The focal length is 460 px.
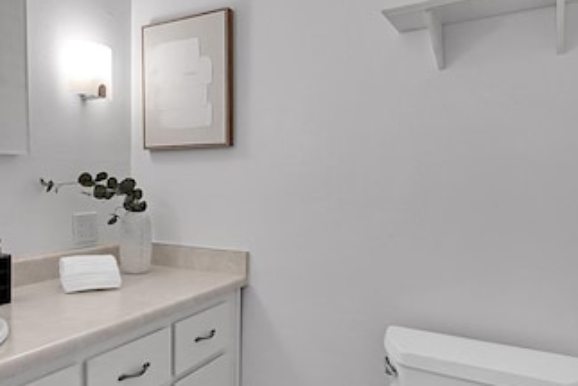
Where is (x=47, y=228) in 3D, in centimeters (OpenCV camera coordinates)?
(-89, 13, 153)

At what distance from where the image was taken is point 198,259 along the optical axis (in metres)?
1.80

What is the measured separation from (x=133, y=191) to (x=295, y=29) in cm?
84

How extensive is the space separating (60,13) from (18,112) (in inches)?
17.1

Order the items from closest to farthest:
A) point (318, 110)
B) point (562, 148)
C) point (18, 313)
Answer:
point (18, 313), point (562, 148), point (318, 110)

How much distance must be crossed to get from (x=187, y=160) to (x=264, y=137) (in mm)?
351

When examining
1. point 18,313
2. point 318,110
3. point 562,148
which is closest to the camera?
point 18,313

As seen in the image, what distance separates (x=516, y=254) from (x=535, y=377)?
0.36 meters

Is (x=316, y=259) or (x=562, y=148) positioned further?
(x=316, y=259)

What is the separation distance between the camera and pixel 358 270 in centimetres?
159

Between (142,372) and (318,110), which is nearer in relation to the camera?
(142,372)

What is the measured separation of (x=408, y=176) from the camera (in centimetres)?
153

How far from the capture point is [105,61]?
5.75 feet

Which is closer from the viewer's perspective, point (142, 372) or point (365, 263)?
point (142, 372)

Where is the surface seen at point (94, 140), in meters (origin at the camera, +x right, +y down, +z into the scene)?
(-0.80, -0.21, 1.74)

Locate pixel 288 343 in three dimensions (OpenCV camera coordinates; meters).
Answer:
(-0.02, 0.55, 1.68)

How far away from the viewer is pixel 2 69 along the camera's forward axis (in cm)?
137

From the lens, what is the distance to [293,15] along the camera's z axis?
1.67m

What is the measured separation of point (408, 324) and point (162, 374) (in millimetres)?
785

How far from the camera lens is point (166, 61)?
1.83 metres

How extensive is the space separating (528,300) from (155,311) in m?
1.04

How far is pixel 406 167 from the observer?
1.53 metres

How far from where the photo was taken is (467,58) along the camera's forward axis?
1462mm
